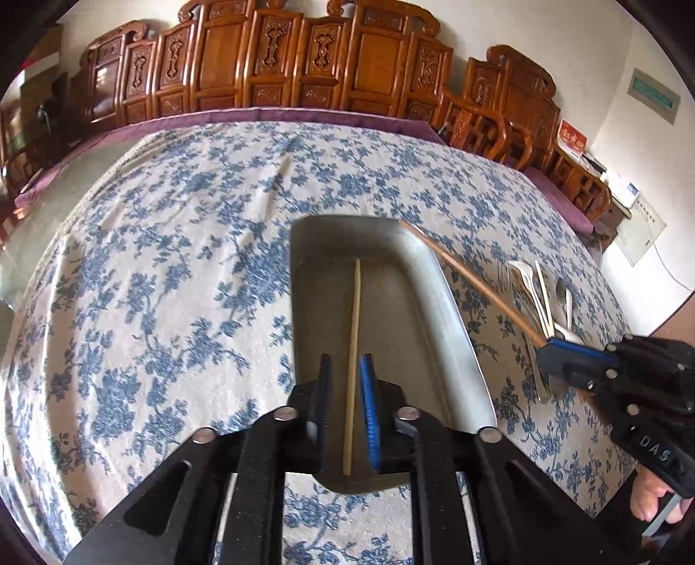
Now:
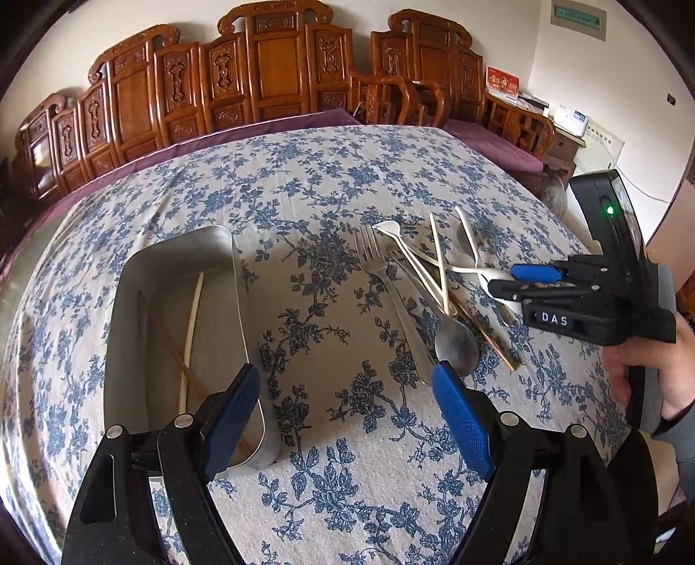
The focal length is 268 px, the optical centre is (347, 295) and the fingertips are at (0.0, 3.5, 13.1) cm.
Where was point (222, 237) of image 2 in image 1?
[403, 233]
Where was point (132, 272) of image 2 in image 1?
[297, 236]
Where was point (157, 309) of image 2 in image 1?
[310, 287]
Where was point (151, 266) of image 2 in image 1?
[312, 235]
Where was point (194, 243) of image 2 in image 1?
[371, 229]
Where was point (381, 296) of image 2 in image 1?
[514, 326]
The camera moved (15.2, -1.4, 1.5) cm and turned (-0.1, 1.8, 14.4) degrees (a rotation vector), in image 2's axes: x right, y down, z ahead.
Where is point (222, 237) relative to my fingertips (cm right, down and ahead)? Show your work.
Same point in image 1: (403, 233)
Lens distortion: too large to triangulate
Depth ~ 23.0 cm
Right of the camera ~ -11.9 cm
Down from the camera ~ -5.6 cm
From the fingertips = (right, down, depth) - fingertips = (-11.9, -5.6, 23.0) - (0.0, 3.5, 13.1) = (-11.9, -9.1, 9.9) cm
Would closing now pinch that exact spot? no
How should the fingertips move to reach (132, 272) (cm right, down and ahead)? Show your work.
Same point in image 1: (297, 236)
Lens distortion: too large to triangulate
Depth ~ 20.1 cm
Right of the camera ~ -21.3 cm
Down from the camera ~ -2.3 cm
From the fingertips = (right, down, depth) - fingertips = (-21.3, -2.3, 20.1) - (0.0, 3.5, 13.1) = (-21.3, -5.8, 7.0) cm
Would closing now pinch that exact spot? no
